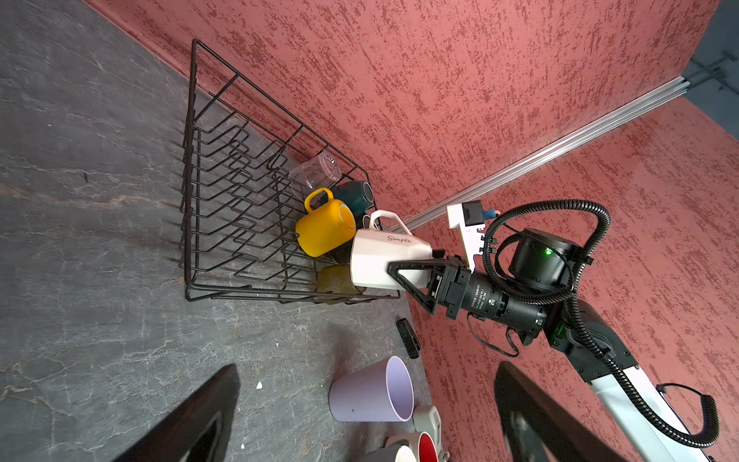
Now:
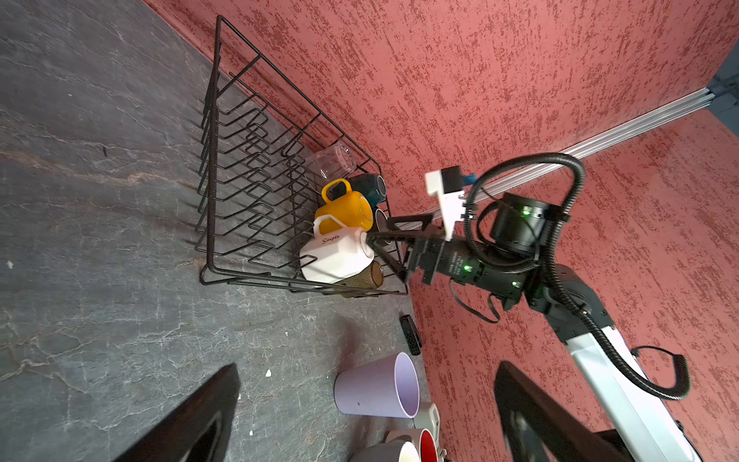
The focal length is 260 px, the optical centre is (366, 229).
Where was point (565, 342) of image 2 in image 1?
moved
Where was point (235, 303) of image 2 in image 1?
[222, 317]
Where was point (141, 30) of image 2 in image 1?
[121, 57]
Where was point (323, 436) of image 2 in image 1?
[319, 445]
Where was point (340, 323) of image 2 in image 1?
[333, 330]
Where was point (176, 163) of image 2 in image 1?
[159, 183]
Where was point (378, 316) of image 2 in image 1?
[373, 322]
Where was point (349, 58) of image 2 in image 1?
[328, 71]
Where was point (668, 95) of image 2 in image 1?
[645, 85]
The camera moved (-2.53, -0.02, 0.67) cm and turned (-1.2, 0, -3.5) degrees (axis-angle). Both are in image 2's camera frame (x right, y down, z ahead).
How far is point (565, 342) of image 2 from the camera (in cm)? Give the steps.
Same point in image 1: it moved, so can't triangulate
Estimated depth ~ 30.3 cm
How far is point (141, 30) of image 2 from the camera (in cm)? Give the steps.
Same point in image 1: (121, 57)
Lens distortion: small, but non-square pixels can throw off triangulation
Estimated depth ~ 36.9 cm
